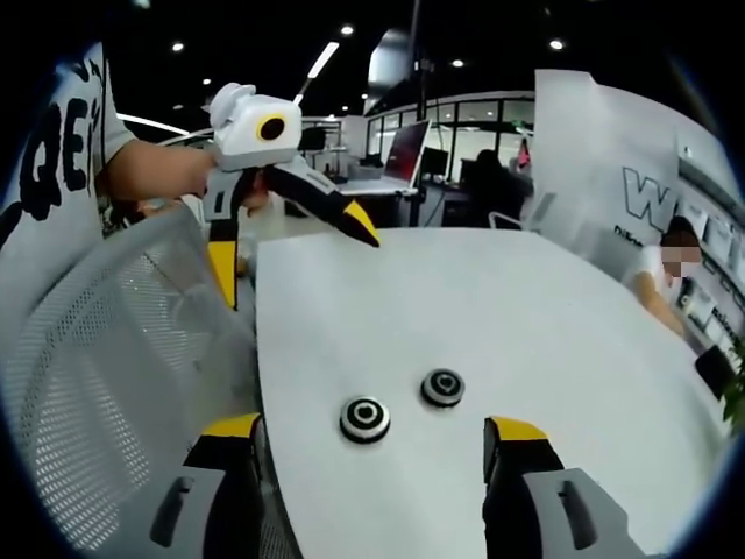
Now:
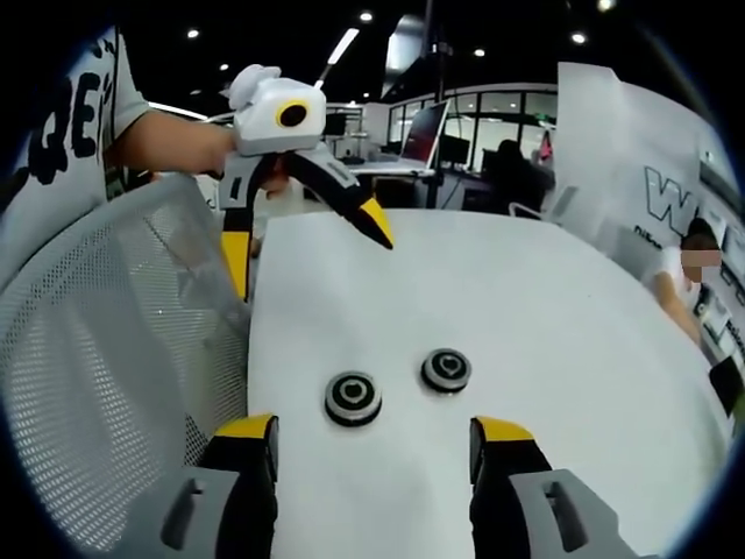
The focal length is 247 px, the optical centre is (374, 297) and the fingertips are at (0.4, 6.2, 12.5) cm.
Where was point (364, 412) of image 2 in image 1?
[375, 430]
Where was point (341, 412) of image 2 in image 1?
[356, 432]
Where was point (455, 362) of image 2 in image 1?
[450, 380]
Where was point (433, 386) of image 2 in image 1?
[432, 402]
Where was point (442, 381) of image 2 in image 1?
[440, 397]
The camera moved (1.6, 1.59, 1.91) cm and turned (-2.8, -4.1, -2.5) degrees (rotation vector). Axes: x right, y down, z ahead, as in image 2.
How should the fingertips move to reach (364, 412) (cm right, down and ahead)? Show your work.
In image 1: (375, 430)
Lens distortion: small
Corrected for the turn = (375, 430) rotated by (2.8, 4.1, 2.5) degrees = (387, 415)
Disparity in x = 387 - 364 = 23 px
Pixels from centre = 387 - 374 = 13 px
Depth = (focal length * move right - pixels from centre * move ahead) / disparity = (247 * 1.6 - 13 * 1.91) / 23 = (395.2 - 24.83) / 23 = 370.37 / 23 = 16.1 cm
Right of the camera: about -0.7 cm
Down from the camera: about 8.1 cm
Offset = (right, down, depth) - fingertips = (-0.7, 8.1, 16.1) - (0.4, 6.2, 12.5) = (-1.1, 1.9, 3.6) cm
Between the fingers? no
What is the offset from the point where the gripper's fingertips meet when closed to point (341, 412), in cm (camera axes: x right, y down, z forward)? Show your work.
In image 1: (356, 432)
Lens distortion: noticeable, but triangulation still works here
Corrected for the turn = (356, 432) rotated by (2.8, 4.1, 2.5) degrees = (368, 416)
Disparity in x = 368 - 341 = 27 px
Pixels from centre = 368 - 374 = -6 px
Depth = (focal length * move right - pixels from centre * move ahead) / disparity = (247 * 1.6 - (-6) * 1.91) / 27 = (395.2 - (-11.46)) / 27 = 406.66 / 27 = 15.1 cm
Right of the camera: about -2.2 cm
Down from the camera: about 7.7 cm
Offset = (right, down, depth) - fingertips = (-2.2, 7.7, 15.1) - (0.4, 6.2, 12.5) = (-2.6, 1.5, 2.6) cm
Between the fingers? no
